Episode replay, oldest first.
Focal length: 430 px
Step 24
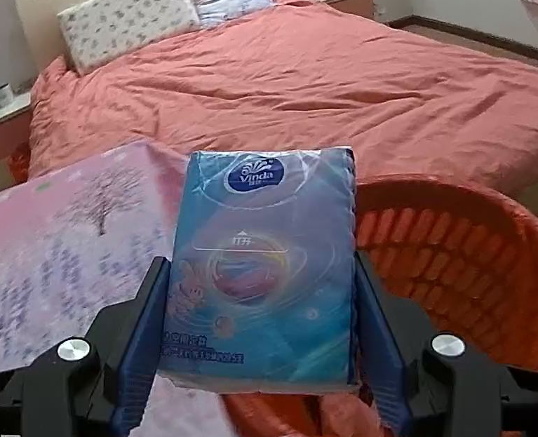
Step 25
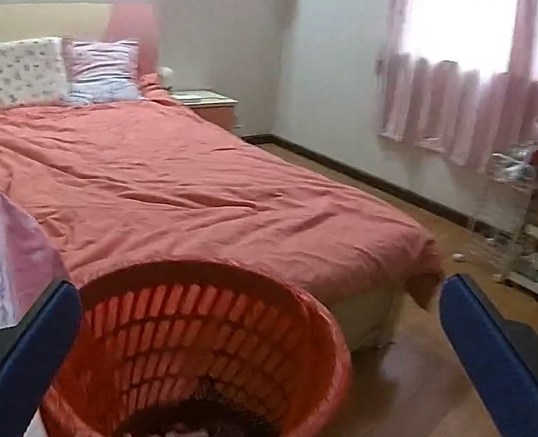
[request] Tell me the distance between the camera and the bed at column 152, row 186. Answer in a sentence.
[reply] The photo places the bed at column 152, row 186 at a depth of 129.6 centimetres.
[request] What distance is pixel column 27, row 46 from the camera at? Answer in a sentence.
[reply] From the lens, pixel column 27, row 46 is about 184.6 centimetres away.
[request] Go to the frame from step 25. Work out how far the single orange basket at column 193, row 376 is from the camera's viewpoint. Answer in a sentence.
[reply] Relative to the camera, the single orange basket at column 193, row 376 sits at a depth of 54.0 centimetres.
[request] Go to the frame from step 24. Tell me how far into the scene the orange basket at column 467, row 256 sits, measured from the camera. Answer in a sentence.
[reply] From the look of it, the orange basket at column 467, row 256 is 38.7 centimetres from the camera.
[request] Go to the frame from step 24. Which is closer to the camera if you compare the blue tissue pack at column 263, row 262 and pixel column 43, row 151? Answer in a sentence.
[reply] Of the blue tissue pack at column 263, row 262 and pixel column 43, row 151, nearest the camera position is the blue tissue pack at column 263, row 262.
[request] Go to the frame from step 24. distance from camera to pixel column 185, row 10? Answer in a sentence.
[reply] Relative to the camera, pixel column 185, row 10 sits at a depth of 194.9 centimetres.
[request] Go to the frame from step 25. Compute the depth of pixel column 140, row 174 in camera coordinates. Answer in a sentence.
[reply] The distance between the lens and pixel column 140, row 174 is 136.6 centimetres.
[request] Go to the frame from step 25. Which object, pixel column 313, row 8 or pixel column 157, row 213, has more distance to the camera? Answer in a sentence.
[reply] Of pixel column 313, row 8 and pixel column 157, row 213, the one sitting further away is pixel column 313, row 8.
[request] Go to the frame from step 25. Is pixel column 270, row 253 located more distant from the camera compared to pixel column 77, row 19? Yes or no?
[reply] No
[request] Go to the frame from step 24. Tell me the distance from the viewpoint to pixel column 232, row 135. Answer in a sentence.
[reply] Pixel column 232, row 135 lies at roughly 105.9 centimetres from the camera.
